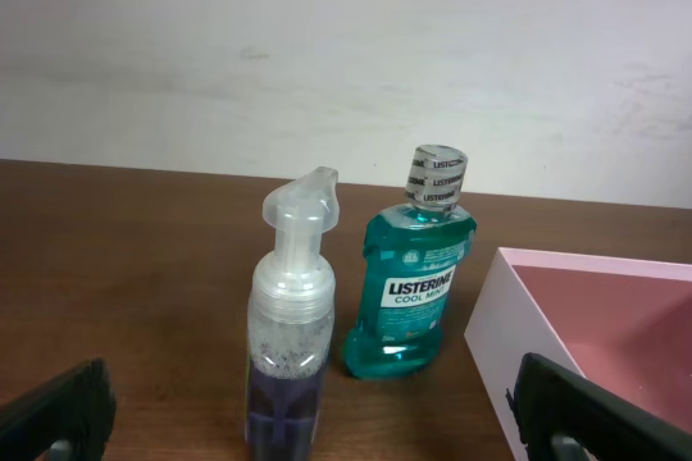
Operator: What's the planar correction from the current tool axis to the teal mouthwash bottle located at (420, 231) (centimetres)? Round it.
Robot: right: 6 / down: 4
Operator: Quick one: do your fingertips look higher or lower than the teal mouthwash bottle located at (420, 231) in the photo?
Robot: lower
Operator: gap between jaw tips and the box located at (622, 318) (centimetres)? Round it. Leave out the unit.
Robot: 37
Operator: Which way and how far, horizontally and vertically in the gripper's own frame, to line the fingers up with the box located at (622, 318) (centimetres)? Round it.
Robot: right: 26 / down: 15
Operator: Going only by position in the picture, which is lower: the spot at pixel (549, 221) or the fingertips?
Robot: the fingertips
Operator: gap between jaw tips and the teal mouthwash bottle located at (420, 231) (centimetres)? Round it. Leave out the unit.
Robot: 17
